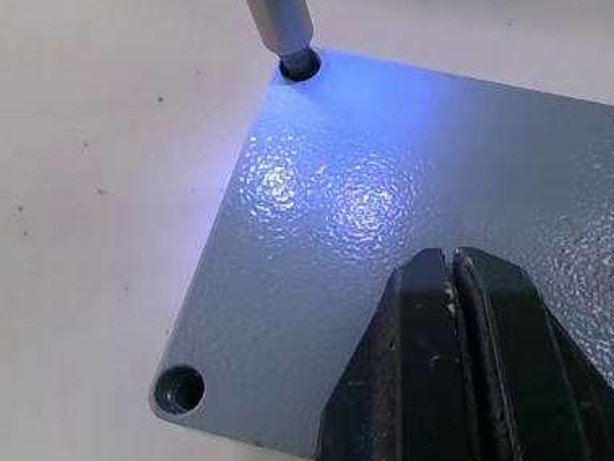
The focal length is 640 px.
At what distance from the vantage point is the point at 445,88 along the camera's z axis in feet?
0.384

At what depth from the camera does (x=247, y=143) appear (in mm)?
120

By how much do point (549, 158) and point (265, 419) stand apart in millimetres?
65

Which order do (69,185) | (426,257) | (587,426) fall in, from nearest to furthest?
(587,426)
(426,257)
(69,185)

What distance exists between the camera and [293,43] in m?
0.116

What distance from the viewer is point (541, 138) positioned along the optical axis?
110 mm

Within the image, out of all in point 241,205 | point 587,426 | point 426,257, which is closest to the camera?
point 587,426

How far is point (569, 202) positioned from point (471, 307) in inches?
1.46

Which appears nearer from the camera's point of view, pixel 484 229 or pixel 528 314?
pixel 528 314

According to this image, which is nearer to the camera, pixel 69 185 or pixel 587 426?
pixel 587 426

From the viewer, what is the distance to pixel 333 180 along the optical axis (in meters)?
0.114

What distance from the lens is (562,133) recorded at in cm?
10.9

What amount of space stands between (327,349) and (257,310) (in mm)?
13

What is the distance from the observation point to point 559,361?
6.6cm

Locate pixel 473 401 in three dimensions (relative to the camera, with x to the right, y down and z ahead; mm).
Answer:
(17, 18, 65)

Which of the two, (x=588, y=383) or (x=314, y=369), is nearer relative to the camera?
(x=588, y=383)

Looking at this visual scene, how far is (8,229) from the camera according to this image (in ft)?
0.609

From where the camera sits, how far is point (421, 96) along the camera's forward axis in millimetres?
117

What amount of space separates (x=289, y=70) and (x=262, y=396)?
6.0cm

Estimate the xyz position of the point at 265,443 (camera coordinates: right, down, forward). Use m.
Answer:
(-0.006, 0.033, 0.100)

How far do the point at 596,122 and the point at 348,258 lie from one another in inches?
2.00

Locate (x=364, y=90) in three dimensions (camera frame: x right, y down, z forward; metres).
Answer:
(0.011, -0.026, 0.120)
